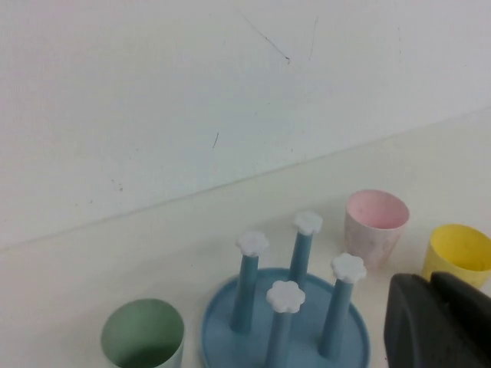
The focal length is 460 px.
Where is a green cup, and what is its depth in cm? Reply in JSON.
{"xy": [142, 336], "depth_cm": 48.6}
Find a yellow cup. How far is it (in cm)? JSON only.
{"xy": [459, 249], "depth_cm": 56.8}
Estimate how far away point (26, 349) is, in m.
0.52
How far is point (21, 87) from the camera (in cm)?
53.1
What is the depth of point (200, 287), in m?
0.60
